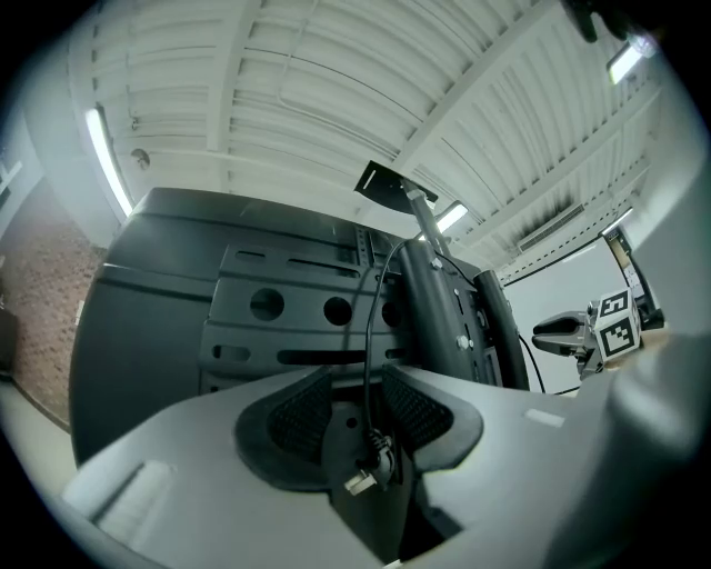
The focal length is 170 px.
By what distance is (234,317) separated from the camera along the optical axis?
0.389ft

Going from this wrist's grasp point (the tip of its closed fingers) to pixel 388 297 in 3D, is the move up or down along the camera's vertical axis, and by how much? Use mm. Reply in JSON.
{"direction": "up", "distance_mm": 38}

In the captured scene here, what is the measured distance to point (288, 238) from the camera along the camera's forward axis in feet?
0.920

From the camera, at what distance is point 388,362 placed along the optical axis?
0.160m

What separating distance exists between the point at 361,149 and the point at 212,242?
1.495 metres

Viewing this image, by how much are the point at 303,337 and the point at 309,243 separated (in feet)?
0.658

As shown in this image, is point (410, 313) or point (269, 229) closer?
point (410, 313)

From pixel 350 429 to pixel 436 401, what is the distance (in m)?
0.159

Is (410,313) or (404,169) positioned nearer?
(410,313)

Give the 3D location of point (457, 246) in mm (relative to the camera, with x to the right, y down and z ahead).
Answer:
(1636, -618, 2397)

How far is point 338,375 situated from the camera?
14.4 centimetres

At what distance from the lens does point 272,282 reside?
14.6 cm

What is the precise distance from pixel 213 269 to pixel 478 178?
2.282 m

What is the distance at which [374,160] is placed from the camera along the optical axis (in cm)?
130.0

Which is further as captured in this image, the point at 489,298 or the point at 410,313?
the point at 489,298

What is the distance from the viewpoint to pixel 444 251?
31.2 centimetres

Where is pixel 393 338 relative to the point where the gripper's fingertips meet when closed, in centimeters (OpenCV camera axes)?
(3.5, 0.5, 6.5)

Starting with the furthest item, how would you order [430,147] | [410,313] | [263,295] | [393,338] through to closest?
1. [430,147]
2. [410,313]
3. [393,338]
4. [263,295]

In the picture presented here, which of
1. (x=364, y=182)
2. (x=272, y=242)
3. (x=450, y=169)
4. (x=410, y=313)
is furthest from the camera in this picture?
(x=450, y=169)

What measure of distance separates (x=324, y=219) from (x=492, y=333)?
16.54 inches

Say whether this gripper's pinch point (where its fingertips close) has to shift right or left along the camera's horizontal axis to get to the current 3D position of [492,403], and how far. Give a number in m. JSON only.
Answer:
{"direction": "right", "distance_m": 0.050}

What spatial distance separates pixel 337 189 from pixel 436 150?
1016 mm

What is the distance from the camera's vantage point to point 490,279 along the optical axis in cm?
28.0

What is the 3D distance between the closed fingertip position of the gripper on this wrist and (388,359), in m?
0.063

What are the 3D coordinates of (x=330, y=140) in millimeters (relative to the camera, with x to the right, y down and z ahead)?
(-196, -1177, 1109)

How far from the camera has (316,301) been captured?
157mm

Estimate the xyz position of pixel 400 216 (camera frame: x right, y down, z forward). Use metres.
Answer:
(0.499, -0.749, 1.715)
